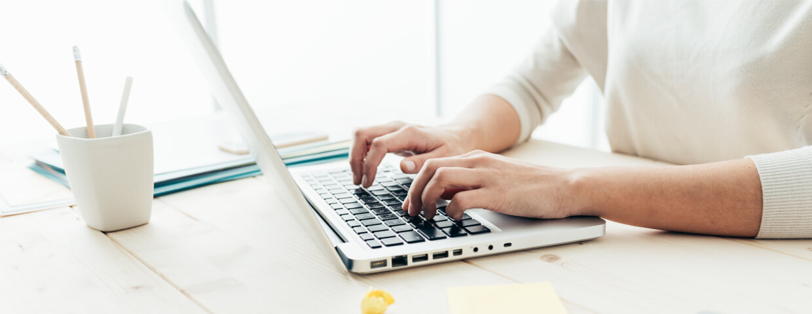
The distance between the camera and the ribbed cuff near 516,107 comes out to 1113 millimetres.
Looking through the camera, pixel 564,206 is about 731 millimetres away.
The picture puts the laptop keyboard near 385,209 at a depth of 773 millimetres.
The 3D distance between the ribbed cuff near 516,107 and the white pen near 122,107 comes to 532 millimetres.
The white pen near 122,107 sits 816 millimetres from the camera.
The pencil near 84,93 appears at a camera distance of 792 millimetres.
